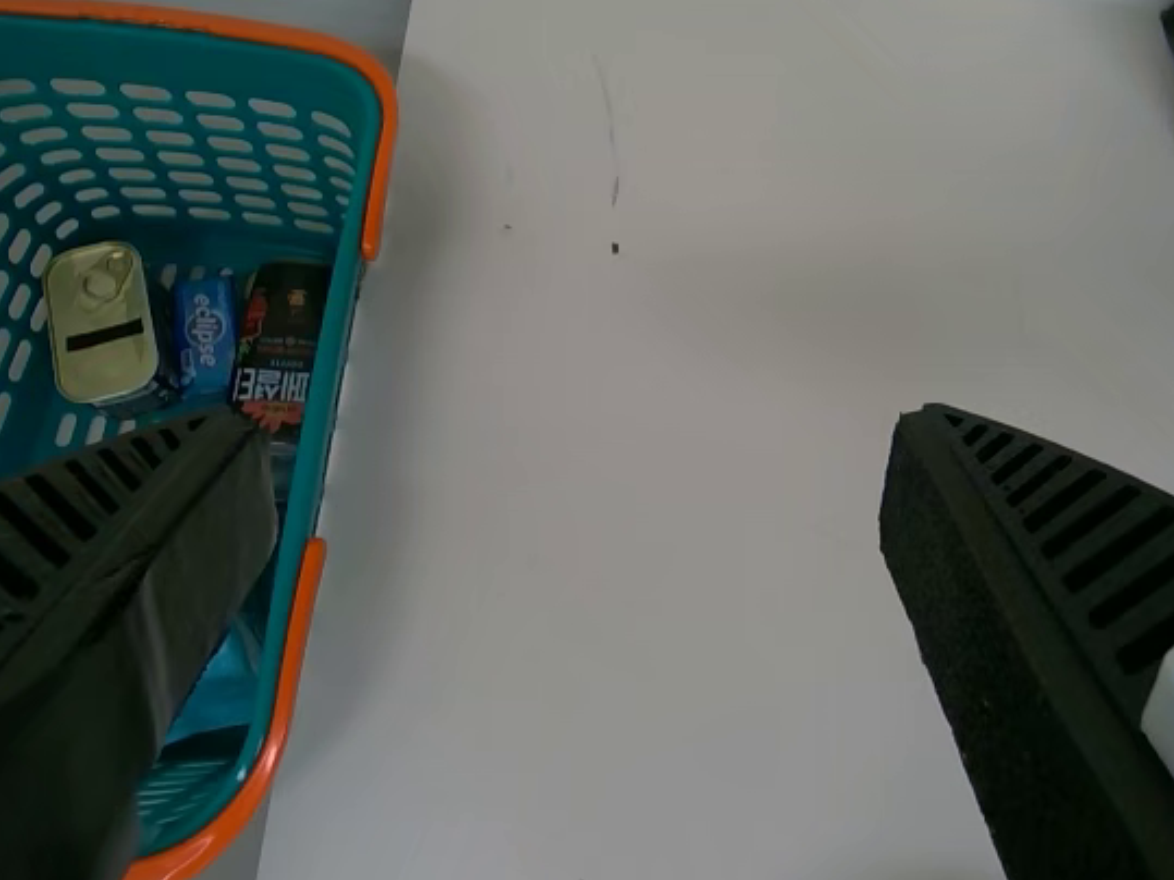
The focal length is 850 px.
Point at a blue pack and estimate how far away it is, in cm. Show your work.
Pixel: (203, 303)
Opposite edges: (203, 279), (203, 395)
Span in pixels = 395 − 279 = 116 px
Physical span ≈ 7.6 cm
Distance from the camera = focal length × physical span / span in pixels = 850 × 7.6 / 116 = 55.7 cm
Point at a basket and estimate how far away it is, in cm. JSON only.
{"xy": [212, 140], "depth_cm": 48.7}
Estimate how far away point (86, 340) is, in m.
0.49
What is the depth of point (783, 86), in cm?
50.7
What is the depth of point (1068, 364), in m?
0.47
